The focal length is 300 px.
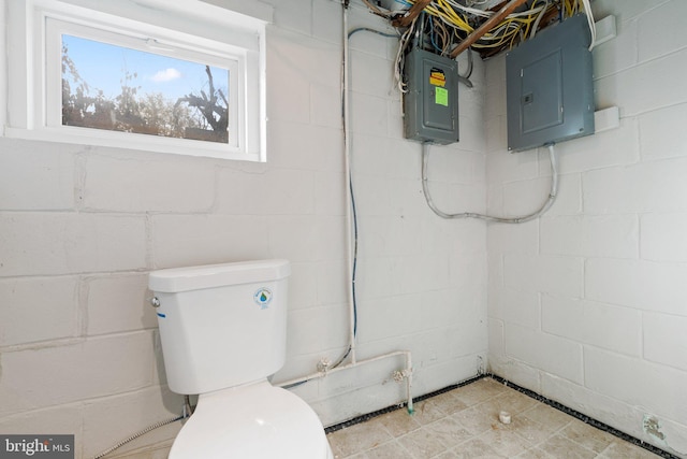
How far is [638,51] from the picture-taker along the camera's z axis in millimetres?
1256

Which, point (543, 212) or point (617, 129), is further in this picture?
point (543, 212)

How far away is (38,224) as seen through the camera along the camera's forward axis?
953mm

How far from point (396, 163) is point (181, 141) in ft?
3.24

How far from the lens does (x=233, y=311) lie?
1001 mm

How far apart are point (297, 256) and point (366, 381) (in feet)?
2.31

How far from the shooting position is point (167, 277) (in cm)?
91

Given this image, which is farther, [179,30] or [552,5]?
[552,5]

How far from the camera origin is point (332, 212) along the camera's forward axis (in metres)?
1.40

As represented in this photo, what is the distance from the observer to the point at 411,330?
160 cm

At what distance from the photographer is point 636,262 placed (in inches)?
50.0

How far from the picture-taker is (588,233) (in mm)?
1414

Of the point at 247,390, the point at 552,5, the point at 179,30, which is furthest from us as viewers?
the point at 552,5

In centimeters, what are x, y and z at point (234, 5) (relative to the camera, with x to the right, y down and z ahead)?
(-43, -87, 119)

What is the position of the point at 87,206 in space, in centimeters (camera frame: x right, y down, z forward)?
(-85, -7, 101)

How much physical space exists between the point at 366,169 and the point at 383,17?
0.77 metres

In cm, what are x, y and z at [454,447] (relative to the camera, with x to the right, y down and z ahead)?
(46, 90, 125)

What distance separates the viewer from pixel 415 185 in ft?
5.34

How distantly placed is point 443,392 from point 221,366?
1254mm

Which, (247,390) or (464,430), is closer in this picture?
(247,390)

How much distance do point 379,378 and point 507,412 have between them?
63 cm

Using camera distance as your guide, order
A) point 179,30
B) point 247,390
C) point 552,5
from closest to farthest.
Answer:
point 247,390, point 179,30, point 552,5

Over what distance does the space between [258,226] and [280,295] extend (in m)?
0.33
